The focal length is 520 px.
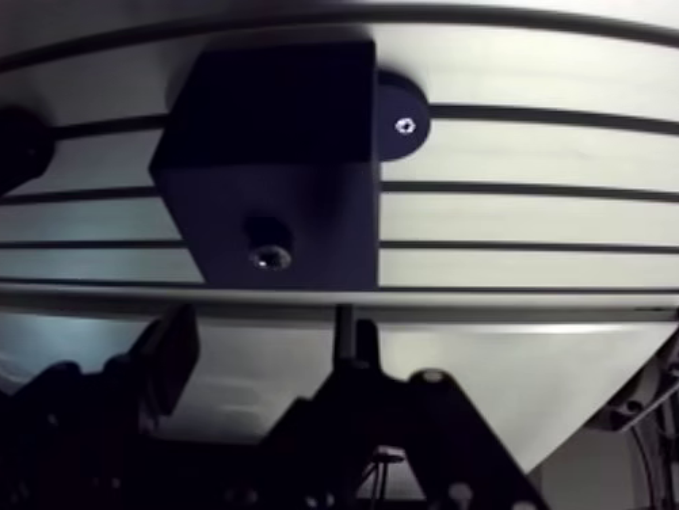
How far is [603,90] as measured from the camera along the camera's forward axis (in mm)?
198

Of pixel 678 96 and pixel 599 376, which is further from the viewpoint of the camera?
pixel 599 376

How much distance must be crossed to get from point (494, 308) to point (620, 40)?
0.221m

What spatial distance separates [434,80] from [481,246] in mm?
126

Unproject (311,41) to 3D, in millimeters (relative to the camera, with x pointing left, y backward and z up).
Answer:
(12, -196, 86)

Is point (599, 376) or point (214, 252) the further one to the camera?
point (599, 376)

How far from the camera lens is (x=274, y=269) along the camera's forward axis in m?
0.190

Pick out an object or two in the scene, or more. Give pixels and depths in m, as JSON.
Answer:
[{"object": "screw", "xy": [405, 126], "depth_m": 0.217}]

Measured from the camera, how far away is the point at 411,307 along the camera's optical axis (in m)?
0.365

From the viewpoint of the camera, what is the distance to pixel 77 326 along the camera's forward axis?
40.9cm

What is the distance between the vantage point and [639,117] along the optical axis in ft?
0.706

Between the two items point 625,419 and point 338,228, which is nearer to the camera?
point 338,228

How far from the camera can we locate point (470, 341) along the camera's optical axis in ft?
1.241

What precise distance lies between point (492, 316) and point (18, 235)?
1.143 ft

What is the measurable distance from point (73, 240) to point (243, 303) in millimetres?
134

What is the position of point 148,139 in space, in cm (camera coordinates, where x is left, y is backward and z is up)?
(9.7, -24.7, 5.9)

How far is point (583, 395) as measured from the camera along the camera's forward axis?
455mm

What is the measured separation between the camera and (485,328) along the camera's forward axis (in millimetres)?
359
